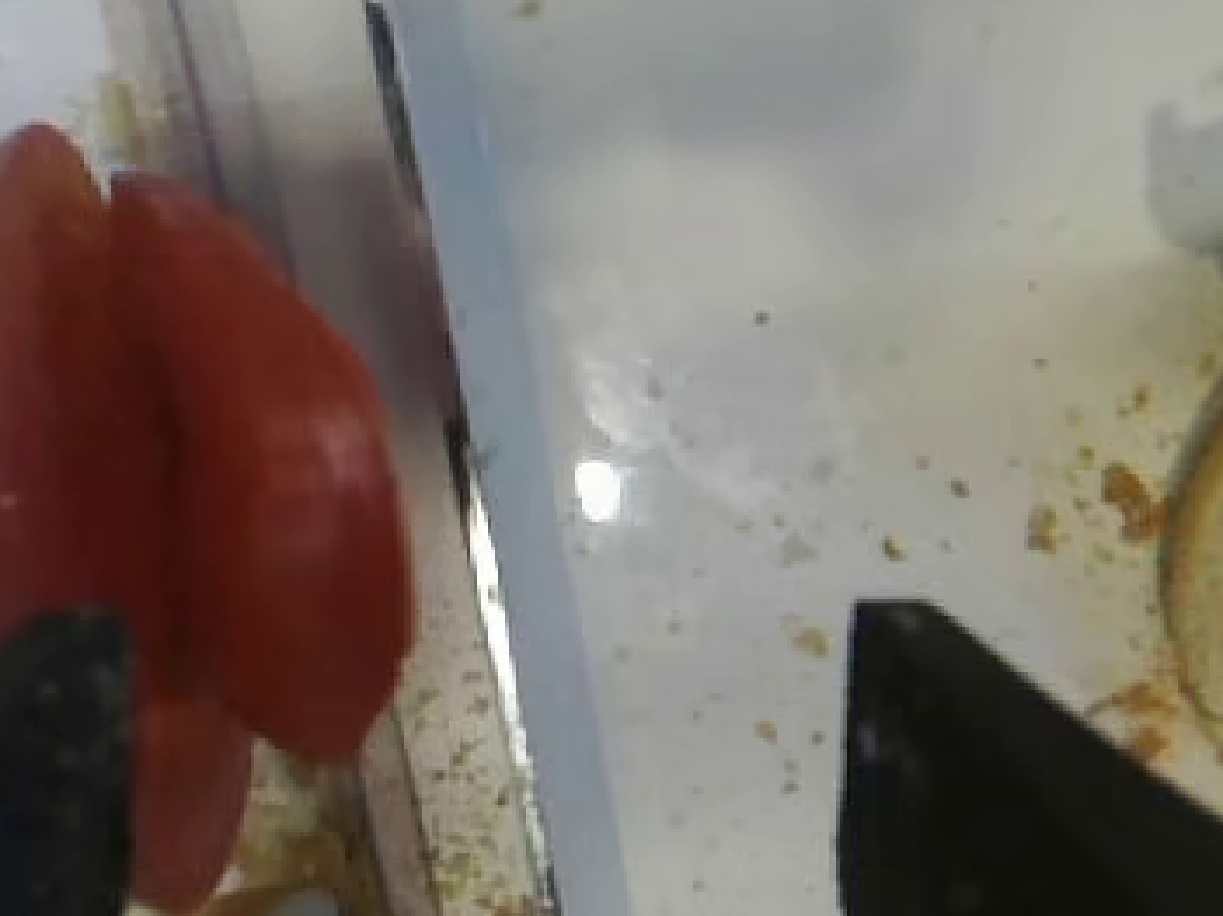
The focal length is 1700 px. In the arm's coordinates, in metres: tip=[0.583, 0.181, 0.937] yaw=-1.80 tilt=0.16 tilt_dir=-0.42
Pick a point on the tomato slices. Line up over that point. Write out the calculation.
Tomato slices: pixel (130, 492)
Where the gripper would land: (451, 377)
Offset right in the image ~ -0.032 m
Offset up in the image ~ 0.003 m
Image right, in the arm's axes = (cos(yaw), sin(yaw)) = (cos(-1.80), sin(-1.80)) = (-0.227, -0.974)
Image up, in the arm's axes = (-sin(yaw), cos(yaw)) = (0.974, -0.227)
Move = offset right * image right + offset up * image up = -0.032 * (-0.227, -0.974) + 0.003 * (0.974, -0.227) = (0.010, 0.030) m
Target = tip + move = (0.583, 0.181) + (0.010, 0.030) = (0.593, 0.211) m
Length of the move = sqrt(0.010**2 + 0.030**2) = 0.032 m
Already lined up (within 0.02 m)? 0.032 >= 0.02, so no
